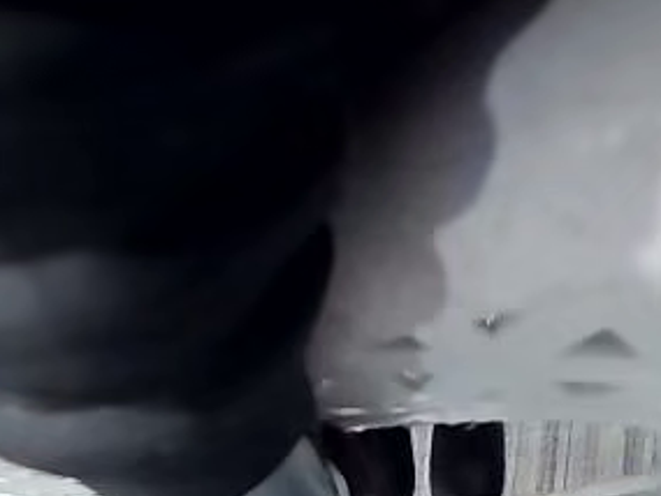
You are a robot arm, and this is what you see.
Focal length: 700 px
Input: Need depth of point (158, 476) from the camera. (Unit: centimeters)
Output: Roughly 7.7cm from the viewpoint.
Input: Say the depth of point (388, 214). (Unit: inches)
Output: Estimated at 2.6in.
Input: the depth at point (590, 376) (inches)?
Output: Estimated at 3.3in.
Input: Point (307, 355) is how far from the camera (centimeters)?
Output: Around 8.9cm.
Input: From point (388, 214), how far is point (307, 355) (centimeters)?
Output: roughly 2.9cm
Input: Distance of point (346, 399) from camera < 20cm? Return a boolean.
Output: true
